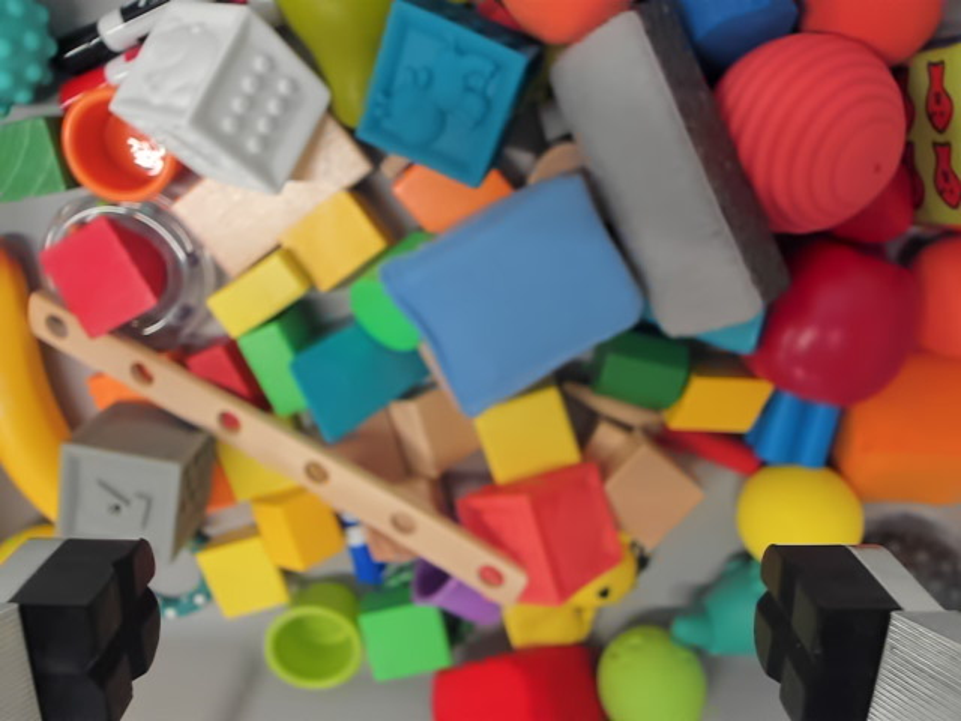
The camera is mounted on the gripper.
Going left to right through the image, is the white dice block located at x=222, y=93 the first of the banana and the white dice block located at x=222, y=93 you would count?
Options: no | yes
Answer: no
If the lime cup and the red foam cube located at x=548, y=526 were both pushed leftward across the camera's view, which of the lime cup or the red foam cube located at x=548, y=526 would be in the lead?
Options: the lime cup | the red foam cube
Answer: the lime cup
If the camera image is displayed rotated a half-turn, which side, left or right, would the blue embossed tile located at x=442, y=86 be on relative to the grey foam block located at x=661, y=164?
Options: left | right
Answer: right
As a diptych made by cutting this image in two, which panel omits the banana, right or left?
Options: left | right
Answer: right
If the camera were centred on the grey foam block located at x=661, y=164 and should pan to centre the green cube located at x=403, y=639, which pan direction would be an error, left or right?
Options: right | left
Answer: right
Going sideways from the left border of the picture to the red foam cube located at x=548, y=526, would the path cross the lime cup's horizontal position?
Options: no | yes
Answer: yes
